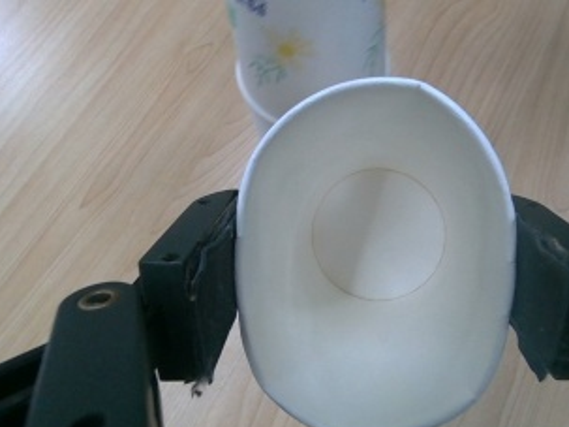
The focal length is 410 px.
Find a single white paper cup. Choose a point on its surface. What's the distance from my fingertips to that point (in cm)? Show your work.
Where the fingertips would meet: pixel (374, 233), depth ≈ 11.2 cm
Single white paper cup: pixel (374, 254), depth ≈ 11.8 cm
Forward = object depth - fingertip depth = 11.8 - 11.2 = 0.6 cm
Right of the fingertips ≈ 0.1 cm
Down from the fingertips ≈ 0.6 cm
Straight-line distance = sqrt(forward^2 + right^2 + down^2) = sqrt(0.6^2 + 0.1^2 + 0.6^2) = 0.9 cm
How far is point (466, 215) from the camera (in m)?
0.104
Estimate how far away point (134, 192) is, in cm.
28.0
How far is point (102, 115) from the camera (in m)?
0.298
